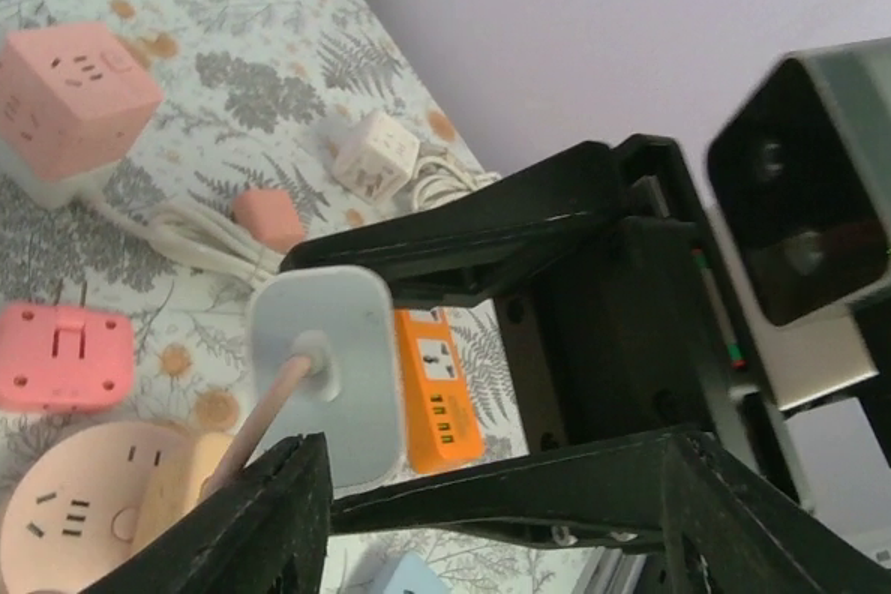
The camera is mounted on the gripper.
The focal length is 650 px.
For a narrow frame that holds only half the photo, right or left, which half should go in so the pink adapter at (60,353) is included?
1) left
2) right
1) left
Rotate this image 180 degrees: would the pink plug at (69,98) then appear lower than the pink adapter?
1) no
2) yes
2) yes
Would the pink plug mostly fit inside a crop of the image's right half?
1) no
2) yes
1) no
